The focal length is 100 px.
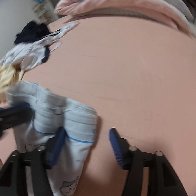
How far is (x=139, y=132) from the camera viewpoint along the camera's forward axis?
0.11 meters

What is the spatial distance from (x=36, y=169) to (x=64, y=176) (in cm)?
5.8

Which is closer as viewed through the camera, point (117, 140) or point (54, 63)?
point (117, 140)

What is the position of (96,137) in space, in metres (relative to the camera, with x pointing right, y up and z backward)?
(-0.001, -0.050, -0.114)

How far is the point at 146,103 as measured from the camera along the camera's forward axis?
0.408 feet

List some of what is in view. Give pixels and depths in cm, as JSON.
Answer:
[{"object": "pants", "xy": [65, 115], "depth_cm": 9.7}]

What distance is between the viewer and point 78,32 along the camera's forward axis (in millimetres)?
322

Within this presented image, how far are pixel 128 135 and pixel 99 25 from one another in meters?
0.42

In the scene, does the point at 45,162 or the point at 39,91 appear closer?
the point at 45,162

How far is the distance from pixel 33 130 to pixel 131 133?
118 mm

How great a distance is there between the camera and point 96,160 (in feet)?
0.32

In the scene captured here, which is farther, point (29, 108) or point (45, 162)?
point (29, 108)

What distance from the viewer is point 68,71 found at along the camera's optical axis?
19.3cm

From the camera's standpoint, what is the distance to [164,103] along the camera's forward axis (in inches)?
4.65

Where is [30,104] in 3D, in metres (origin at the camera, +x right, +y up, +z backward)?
(-0.073, -0.007, -0.086)

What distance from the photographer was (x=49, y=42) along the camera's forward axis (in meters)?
0.32

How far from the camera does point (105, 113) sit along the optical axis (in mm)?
129

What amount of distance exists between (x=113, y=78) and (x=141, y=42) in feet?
0.53
